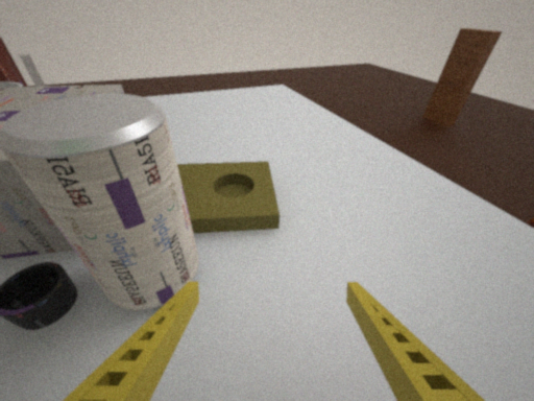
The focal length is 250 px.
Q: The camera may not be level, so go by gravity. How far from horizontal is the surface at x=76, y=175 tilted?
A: about 90 degrees
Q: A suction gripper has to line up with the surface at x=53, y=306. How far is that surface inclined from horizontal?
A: about 87 degrees
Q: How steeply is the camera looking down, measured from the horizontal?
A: about 39 degrees
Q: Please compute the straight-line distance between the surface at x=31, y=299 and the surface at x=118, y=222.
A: about 4 inches
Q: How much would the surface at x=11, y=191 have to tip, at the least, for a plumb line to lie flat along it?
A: about 0 degrees
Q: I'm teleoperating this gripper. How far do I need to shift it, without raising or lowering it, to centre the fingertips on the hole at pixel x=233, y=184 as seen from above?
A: about 6 inches
